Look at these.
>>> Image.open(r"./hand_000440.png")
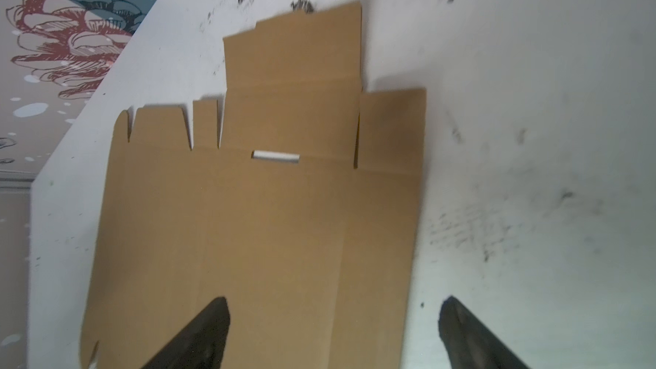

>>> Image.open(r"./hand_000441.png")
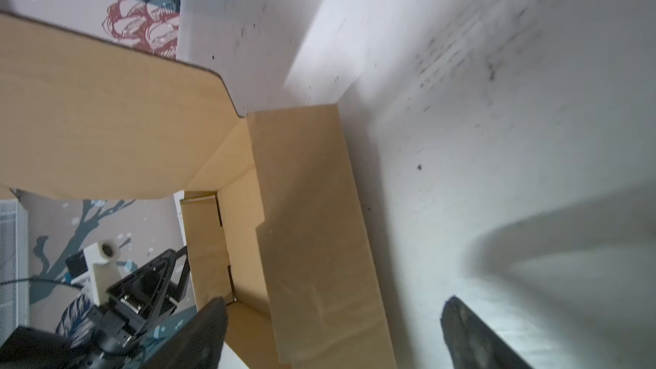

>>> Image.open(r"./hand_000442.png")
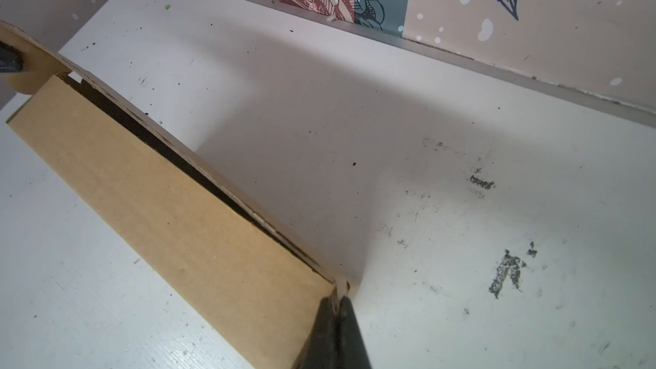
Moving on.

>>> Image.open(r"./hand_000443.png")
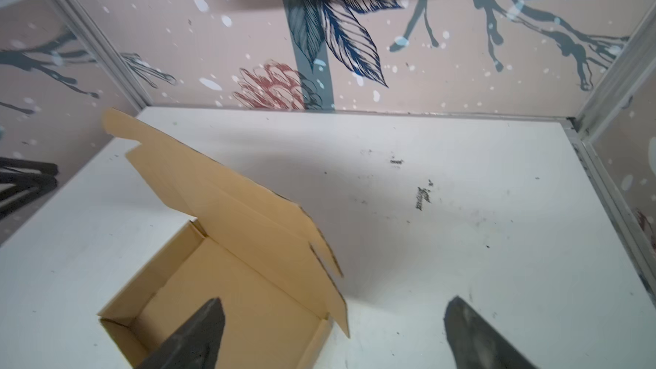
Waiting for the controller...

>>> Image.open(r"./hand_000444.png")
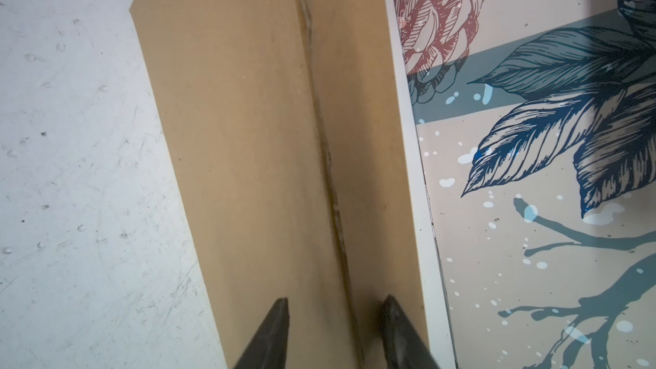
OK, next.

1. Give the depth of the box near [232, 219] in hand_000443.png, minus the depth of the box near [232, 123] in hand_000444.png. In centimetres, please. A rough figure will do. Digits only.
20
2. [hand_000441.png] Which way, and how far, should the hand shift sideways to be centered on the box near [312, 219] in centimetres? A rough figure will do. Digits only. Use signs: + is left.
+1
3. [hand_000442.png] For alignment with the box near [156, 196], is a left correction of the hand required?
Yes.
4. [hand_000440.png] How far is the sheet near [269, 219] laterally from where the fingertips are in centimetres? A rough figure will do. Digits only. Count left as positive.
+5
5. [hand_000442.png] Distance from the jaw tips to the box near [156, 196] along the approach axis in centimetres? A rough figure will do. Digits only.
7
